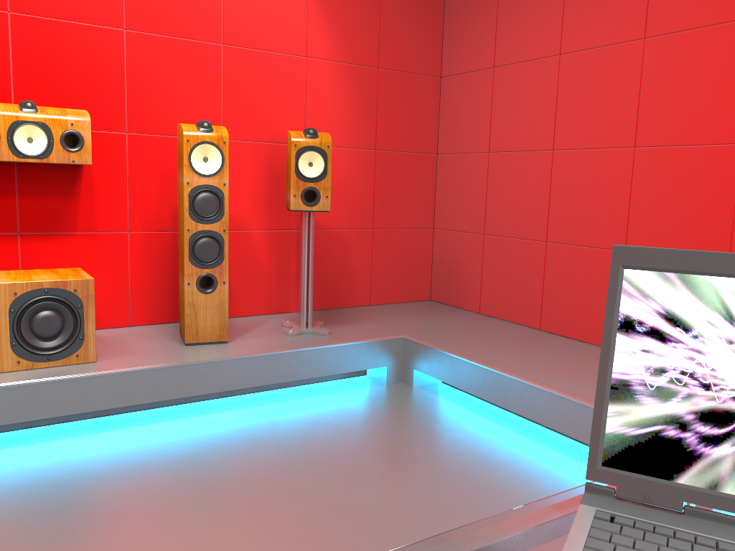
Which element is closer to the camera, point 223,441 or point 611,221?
point 223,441

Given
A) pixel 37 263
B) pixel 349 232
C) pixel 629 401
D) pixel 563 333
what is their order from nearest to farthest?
pixel 629 401 < pixel 37 263 < pixel 563 333 < pixel 349 232

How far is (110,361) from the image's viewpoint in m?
2.72

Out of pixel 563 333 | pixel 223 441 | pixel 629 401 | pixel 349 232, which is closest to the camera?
pixel 629 401

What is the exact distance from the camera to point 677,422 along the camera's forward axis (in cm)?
66

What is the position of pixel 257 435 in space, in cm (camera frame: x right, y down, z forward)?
(-45, 66, 261)

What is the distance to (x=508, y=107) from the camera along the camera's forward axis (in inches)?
146

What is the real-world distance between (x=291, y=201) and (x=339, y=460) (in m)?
1.36

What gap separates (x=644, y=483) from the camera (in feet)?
2.19

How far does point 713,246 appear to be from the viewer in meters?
2.74

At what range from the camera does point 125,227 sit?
327cm

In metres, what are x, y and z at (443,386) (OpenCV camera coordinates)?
(0.40, 0.58, 3.33)

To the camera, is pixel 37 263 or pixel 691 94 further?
pixel 37 263

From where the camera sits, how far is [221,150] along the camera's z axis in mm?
2931

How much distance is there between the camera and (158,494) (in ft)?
6.87

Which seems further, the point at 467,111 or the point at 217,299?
the point at 467,111

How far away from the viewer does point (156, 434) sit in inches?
102

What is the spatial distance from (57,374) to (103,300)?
31.4 inches

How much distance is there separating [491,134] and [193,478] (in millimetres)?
2631

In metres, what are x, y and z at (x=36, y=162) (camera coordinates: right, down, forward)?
(-1.46, -0.50, 2.81)

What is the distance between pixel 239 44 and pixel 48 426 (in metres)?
2.14

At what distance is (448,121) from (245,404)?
230 cm

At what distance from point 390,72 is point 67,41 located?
1.86m
